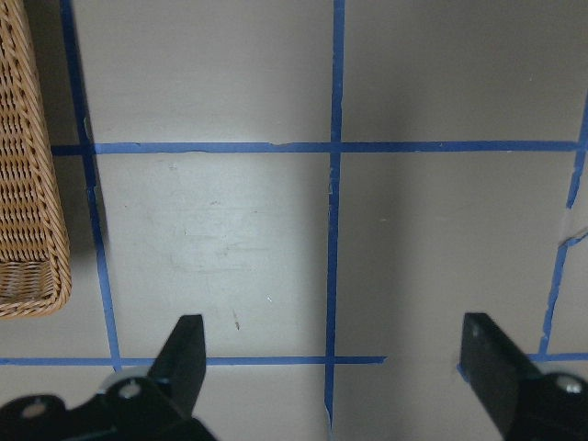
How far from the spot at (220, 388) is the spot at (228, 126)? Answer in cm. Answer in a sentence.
From the spot at (228, 126) to the spot at (220, 388) it is 29.4 cm.
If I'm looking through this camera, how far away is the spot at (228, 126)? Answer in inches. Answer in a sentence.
Relative to the camera, the spot at (228, 126) sits at a depth of 15.8 in.
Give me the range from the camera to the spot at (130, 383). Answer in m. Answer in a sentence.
The depth of the spot at (130, 383) is 0.100 m.
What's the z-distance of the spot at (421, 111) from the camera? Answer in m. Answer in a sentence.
Looking through the camera, the spot at (421, 111) is about 0.399 m away.
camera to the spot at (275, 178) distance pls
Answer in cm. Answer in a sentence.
From the lens, the spot at (275, 178) is about 41.6 cm away.
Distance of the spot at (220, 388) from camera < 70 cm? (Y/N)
Y
